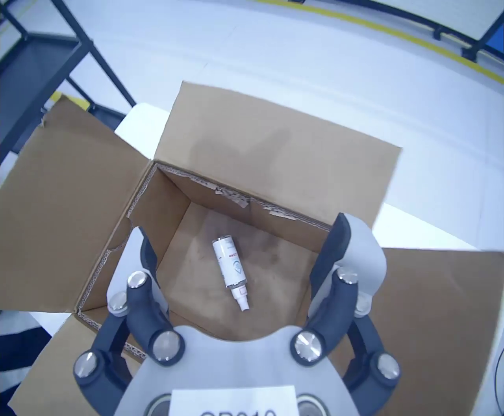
Query: What would the white spray bottle measure tip to tip?
Result: 5.3 inches
Query: Can you tell whether the white spray bottle is broader than 3 inches?
Result: nope
